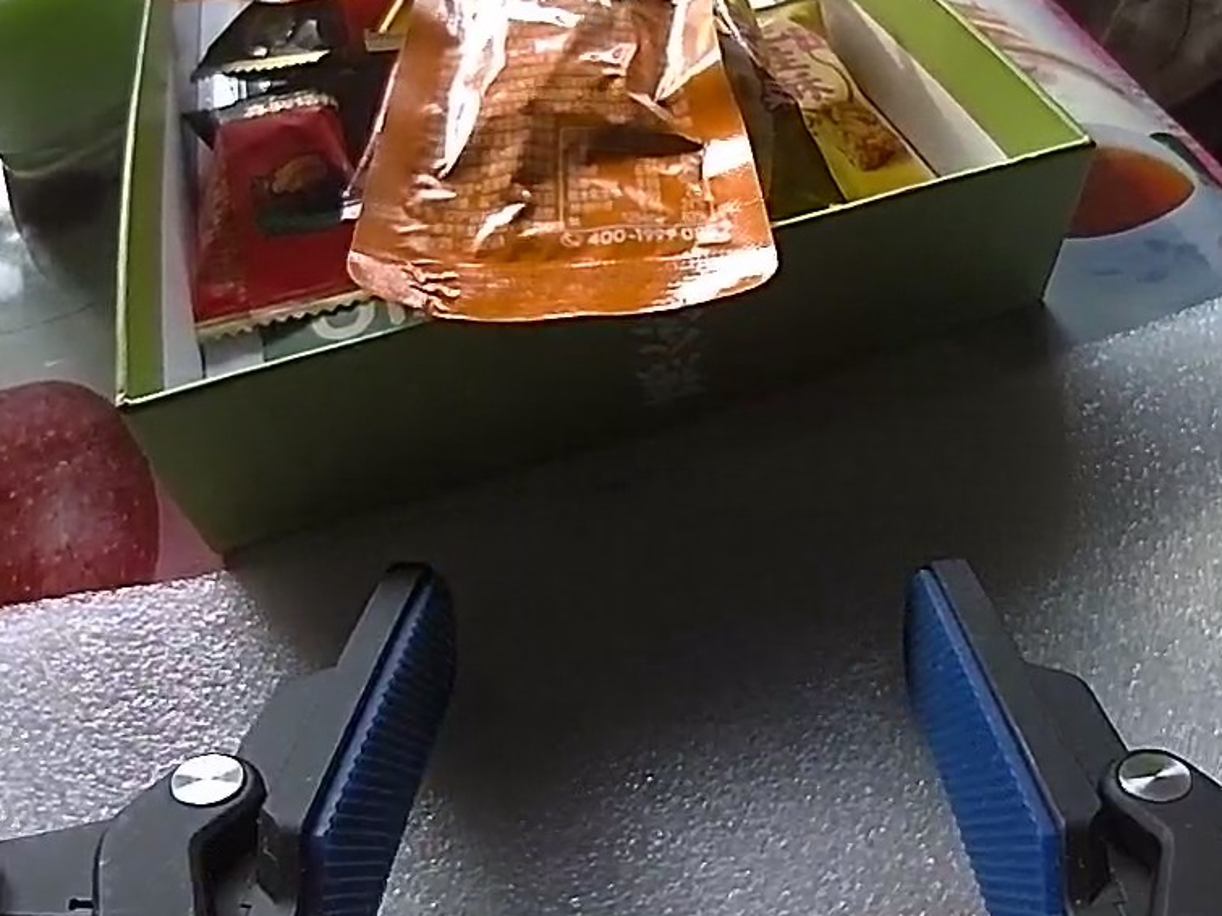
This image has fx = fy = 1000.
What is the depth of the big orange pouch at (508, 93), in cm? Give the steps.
Real span ~ 5.1 cm
Edges: (386, 101), (727, 79)
Span in the image = sqrt((727 - 386)**2 + (101 - 79)**2) = 342 px
Depth = focal length * real span / span in the image = 1000 * 5.1 / 342 = 14.9 cm
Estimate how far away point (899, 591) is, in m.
0.131
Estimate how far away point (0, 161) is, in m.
0.195
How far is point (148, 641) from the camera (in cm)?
12.1
